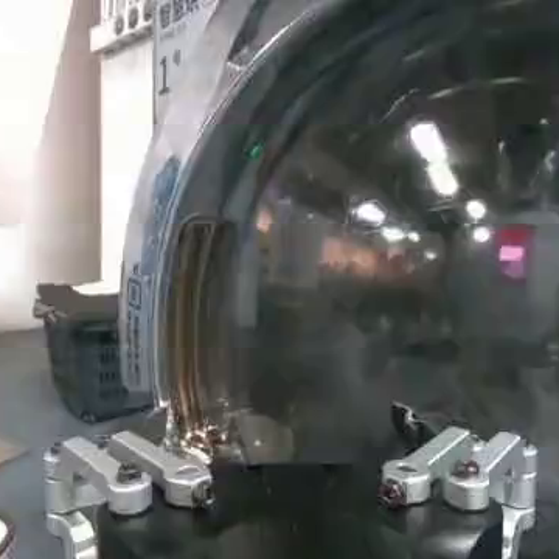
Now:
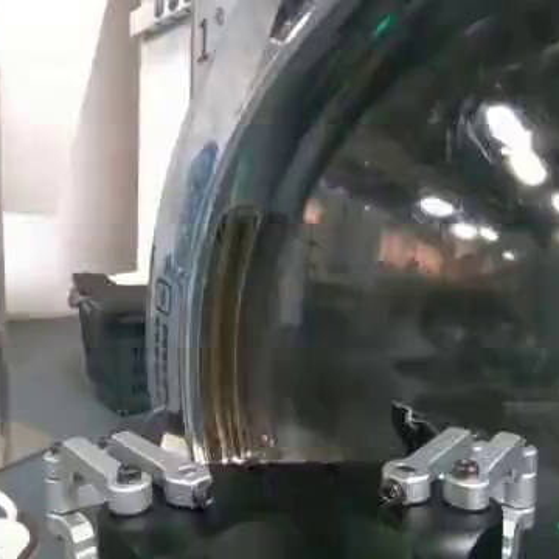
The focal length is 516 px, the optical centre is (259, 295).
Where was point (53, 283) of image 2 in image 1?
[15, 296]
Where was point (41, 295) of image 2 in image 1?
[3, 309]
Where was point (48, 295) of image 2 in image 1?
[11, 309]
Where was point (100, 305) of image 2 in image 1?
[65, 314]
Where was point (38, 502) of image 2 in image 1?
[8, 508]
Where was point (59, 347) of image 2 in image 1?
[23, 358]
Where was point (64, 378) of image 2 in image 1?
[30, 388]
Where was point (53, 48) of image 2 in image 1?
[16, 65]
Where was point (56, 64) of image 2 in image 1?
[19, 80]
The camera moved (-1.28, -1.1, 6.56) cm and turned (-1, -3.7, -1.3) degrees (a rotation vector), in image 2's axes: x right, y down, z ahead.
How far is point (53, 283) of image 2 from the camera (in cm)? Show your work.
Match in image 1: (15, 296)
Lens distortion: small
With the camera's turn undone = (15, 296) rotated by (1, 3.7, 1.3) degrees = (55, 282)
Parallax in x = 55 − 53 = 2 px, too small to triangulate
Depth by eye ≈ 319.1 cm
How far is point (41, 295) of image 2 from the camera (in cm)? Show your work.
Match in image 1: (3, 309)
Lens distortion: small
With the camera's turn undone = (3, 309) rotated by (1, 3.7, 1.3) degrees = (43, 294)
Parallax in x = 43 − 41 = 2 px, too small to triangulate
Depth by eye ≈ 315.2 cm
